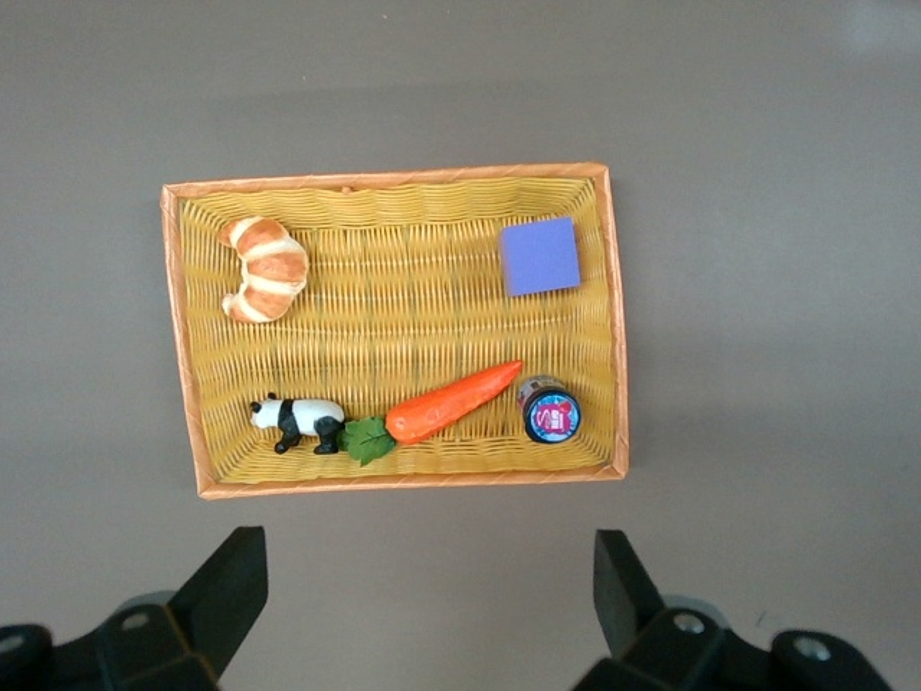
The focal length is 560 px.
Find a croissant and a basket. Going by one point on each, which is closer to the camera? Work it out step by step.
Croissant: at (274, 258), depth ≈ 49.5 cm
Basket: at (405, 310), depth ≈ 54.9 cm
Comparison: 49.5 < 54.9
Closer: croissant
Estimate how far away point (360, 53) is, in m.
0.535
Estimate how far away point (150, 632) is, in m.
0.103
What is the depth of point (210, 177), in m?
0.543
